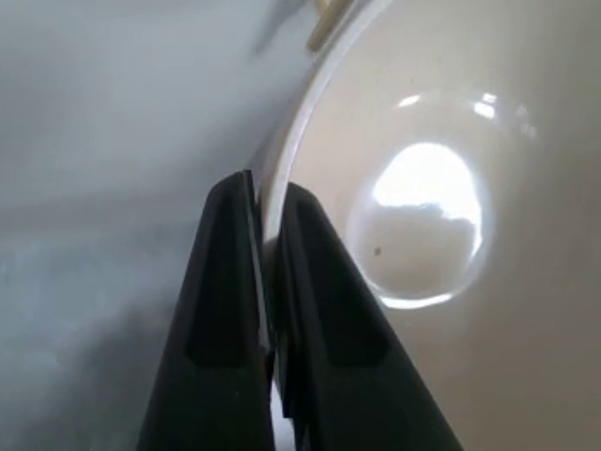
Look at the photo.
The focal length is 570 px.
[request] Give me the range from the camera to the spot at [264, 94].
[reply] ~49.5 centimetres
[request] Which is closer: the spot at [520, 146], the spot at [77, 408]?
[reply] the spot at [520, 146]
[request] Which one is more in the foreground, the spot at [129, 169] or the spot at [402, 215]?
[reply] the spot at [402, 215]
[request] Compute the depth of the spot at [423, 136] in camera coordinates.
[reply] ~16.3 centimetres
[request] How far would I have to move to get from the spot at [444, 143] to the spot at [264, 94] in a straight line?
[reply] ~35.0 centimetres
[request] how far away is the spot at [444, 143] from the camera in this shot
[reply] ~16.5 centimetres
